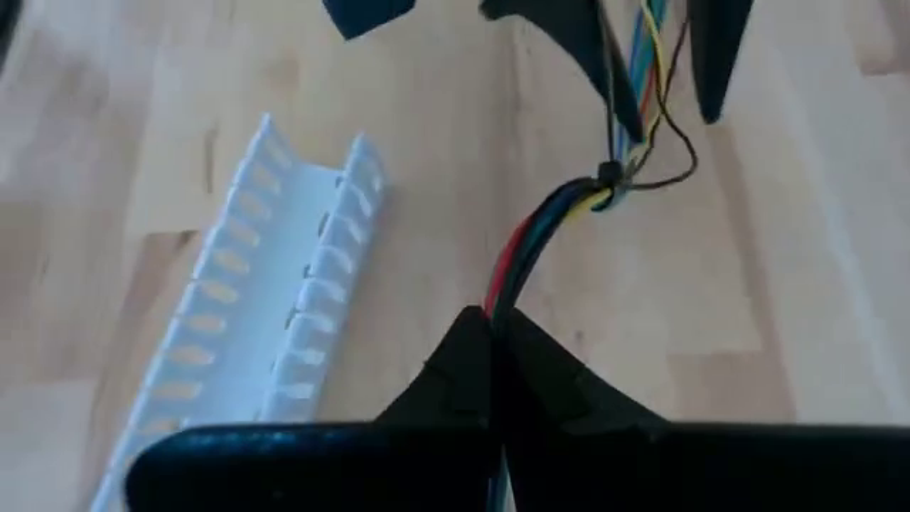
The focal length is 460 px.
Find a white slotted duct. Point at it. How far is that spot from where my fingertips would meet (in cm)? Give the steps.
Where the fingertips would meet: at (500, 335), depth ≈ 10.9 cm
White slotted duct: at (238, 369), depth ≈ 21.2 cm
Forward = object depth - fingertip depth = 21.2 - 10.9 = 10.3 cm
Right of the fingertips ≈ -11.1 cm
Down from the fingertips ≈ 3.4 cm
Total distance = √(forward² + right² + down²) = √(10.3² + (-11.1)² + 3.4²) = 15.5 cm
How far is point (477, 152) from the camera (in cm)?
24.1
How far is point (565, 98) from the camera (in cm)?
24.8
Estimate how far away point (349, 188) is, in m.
0.192
